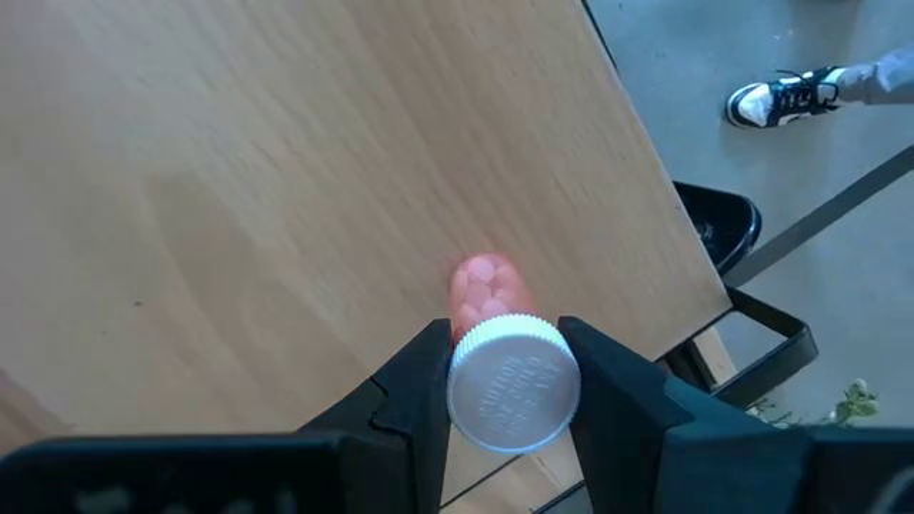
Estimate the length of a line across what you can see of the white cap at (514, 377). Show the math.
Physical span ≈ 2.7 cm
Endpoints: (514, 314), (514, 453)
Span in the image = 453 − 314 = 139 px
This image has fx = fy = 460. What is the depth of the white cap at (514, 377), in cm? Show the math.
Distance from the camera = focal length × physical span ÷ span in the image = 460 × 2.7 ÷ 139 = 8.9 cm
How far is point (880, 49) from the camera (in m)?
1.231
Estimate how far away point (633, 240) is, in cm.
15.3
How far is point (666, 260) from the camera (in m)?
0.157
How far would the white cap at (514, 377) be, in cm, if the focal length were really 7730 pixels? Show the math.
Distance from the camera = focal length × physical span ÷ span in the image = 7730 × 2.7 ÷ 139 = 150.2 cm
